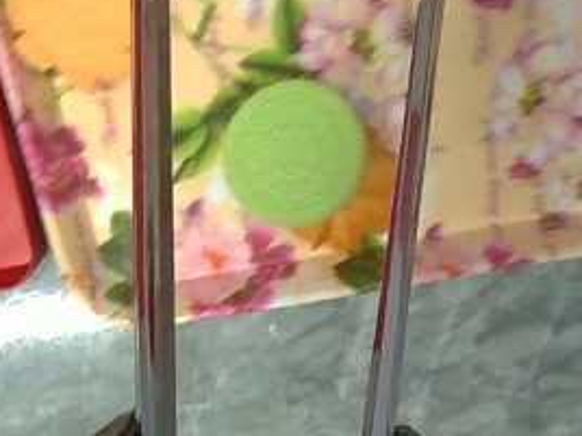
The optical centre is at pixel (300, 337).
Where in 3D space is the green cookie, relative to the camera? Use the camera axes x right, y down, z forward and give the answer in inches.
(-0.1, -2.3, 10.0)
